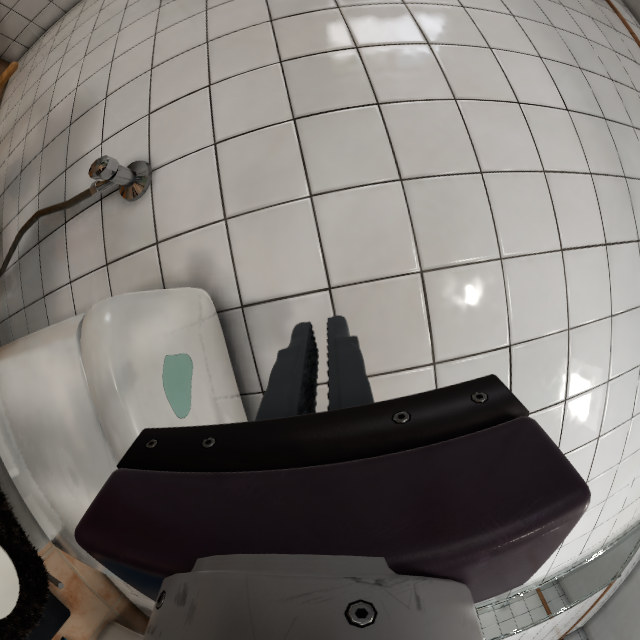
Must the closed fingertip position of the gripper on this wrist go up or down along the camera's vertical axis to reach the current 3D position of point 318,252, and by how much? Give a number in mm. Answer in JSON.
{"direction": "up", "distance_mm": 81}

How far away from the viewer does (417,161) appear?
274 mm

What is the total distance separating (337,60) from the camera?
0.857 feet

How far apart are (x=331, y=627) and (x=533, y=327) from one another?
371 mm

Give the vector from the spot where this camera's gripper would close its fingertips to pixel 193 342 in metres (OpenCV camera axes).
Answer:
(-0.115, 0.010, 0.057)

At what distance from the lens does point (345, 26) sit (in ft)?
0.818

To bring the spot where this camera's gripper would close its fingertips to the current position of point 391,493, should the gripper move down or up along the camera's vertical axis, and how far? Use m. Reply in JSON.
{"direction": "down", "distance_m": 0.021}

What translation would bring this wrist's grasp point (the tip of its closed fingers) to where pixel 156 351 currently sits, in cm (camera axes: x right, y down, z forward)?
(-12.1, 1.3, 0.3)

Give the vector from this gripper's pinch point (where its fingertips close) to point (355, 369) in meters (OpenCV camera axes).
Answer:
(0.012, 0.009, -0.072)

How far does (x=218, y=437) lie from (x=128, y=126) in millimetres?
469

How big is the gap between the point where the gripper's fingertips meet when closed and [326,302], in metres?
0.125

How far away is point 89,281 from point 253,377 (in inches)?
11.60

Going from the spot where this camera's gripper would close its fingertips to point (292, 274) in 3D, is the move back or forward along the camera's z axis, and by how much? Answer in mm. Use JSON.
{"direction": "forward", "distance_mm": 121}

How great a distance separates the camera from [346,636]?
0.019 metres

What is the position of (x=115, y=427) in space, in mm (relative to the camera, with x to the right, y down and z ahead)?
(-132, 69, 146)

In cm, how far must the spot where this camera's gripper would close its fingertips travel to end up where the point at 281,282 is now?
14.0

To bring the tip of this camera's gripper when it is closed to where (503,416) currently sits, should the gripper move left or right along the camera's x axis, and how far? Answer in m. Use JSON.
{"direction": "right", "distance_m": 0.040}

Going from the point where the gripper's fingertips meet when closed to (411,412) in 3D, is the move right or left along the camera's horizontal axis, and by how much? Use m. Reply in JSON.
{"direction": "right", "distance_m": 0.020}

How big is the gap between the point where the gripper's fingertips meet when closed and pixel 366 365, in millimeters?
142

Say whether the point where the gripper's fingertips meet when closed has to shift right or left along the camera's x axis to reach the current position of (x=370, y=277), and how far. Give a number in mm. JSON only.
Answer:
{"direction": "right", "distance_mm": 51}
